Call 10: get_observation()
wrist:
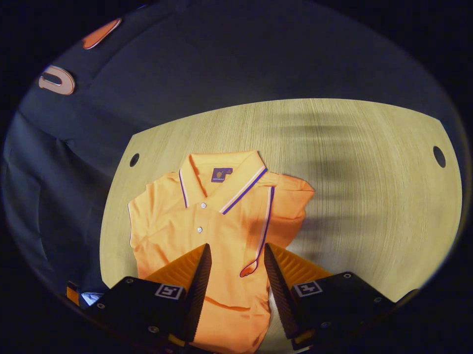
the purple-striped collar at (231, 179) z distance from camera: 10 inches
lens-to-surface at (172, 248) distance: 10 inches
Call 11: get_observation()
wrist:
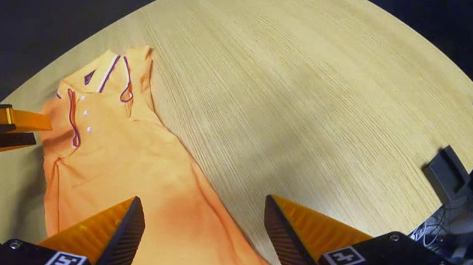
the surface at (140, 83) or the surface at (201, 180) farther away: The surface at (140, 83)
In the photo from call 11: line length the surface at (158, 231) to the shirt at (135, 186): 3 inches
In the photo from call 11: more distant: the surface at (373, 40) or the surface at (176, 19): The surface at (176, 19)
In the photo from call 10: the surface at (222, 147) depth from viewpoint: 12 inches
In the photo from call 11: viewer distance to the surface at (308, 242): 4 inches
